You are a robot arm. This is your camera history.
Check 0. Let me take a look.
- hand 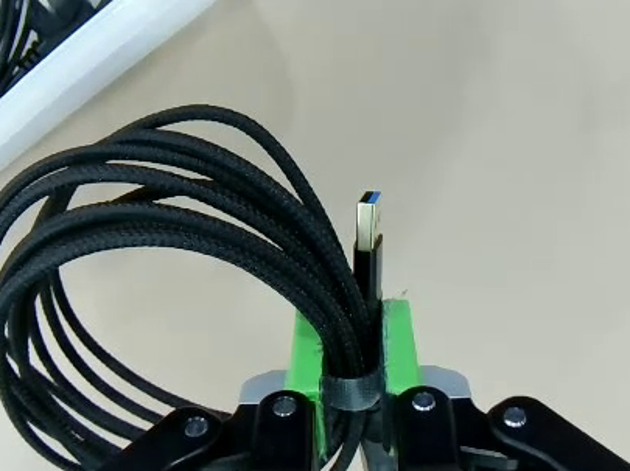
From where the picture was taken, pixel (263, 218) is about 13 cm away.
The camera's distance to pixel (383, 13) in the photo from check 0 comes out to 32 cm.
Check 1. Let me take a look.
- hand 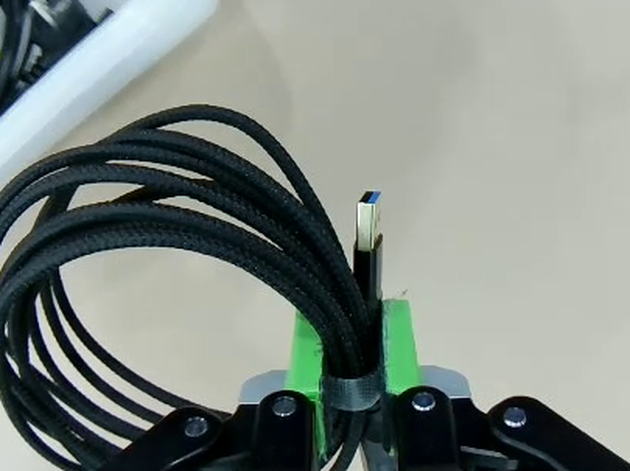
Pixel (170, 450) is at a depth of 10 cm.
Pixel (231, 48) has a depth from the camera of 34 cm.
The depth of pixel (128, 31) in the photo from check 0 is 23 cm.
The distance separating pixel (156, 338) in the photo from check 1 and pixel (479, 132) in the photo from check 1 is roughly 26 cm.
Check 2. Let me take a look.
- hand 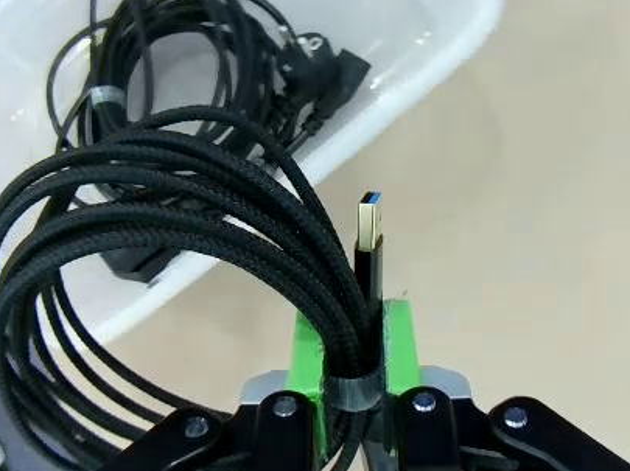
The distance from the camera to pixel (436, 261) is 40 cm.
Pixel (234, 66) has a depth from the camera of 36 cm.
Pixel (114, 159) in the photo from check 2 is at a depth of 13 cm.
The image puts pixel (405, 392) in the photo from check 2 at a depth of 11 cm.
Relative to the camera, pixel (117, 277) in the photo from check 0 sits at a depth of 37 cm.
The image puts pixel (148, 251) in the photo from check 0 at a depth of 36 cm.
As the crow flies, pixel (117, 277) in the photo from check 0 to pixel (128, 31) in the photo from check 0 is 18 cm.
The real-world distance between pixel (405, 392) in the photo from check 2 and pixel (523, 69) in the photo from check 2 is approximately 34 cm.
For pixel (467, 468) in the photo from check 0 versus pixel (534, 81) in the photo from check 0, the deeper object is pixel (534, 81) in the photo from check 0.
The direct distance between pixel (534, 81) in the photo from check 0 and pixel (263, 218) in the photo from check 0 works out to 25 cm.
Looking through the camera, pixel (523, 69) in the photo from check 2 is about 38 cm away.
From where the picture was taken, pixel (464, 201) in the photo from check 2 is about 39 cm away.
